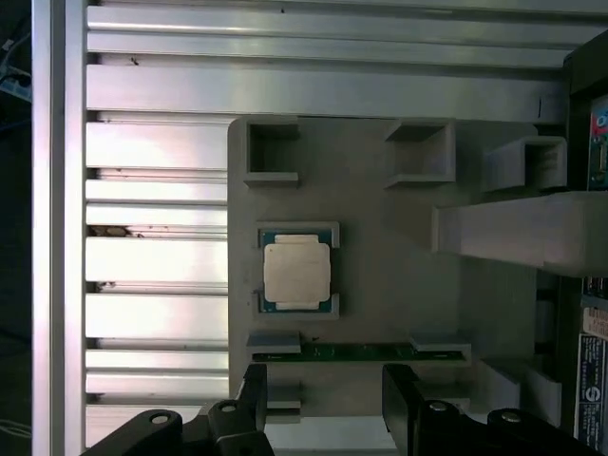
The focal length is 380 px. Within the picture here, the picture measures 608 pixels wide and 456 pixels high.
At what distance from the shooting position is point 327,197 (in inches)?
10.16

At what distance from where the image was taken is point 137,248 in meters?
0.263

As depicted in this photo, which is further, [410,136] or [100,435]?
[100,435]

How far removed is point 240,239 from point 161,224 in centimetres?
5.8

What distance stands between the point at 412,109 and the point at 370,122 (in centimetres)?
3.4

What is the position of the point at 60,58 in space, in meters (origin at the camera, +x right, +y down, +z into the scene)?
(-0.168, -0.122, 0.258)

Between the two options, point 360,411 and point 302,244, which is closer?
point 302,244

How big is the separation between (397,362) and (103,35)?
298mm

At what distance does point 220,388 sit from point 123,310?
0.088m

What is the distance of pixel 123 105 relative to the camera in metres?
0.259

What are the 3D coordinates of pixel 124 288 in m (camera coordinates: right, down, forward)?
(-0.125, 0.039, 0.264)

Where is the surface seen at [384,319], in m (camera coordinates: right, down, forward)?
(0.057, 0.060, 0.262)

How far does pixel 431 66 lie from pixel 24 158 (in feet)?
3.838

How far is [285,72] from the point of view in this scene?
26.1 centimetres

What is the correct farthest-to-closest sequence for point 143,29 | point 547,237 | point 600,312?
point 143,29 > point 600,312 > point 547,237

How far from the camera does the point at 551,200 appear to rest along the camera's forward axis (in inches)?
5.26

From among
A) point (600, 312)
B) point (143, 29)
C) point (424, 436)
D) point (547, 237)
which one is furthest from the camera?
point (143, 29)

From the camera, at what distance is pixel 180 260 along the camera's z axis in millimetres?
263

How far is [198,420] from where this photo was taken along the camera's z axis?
0.379 ft

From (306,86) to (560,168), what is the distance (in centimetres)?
17.0

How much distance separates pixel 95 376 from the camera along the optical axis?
265 millimetres

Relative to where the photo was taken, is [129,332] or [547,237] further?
[129,332]

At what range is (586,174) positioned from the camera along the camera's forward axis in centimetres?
25.0
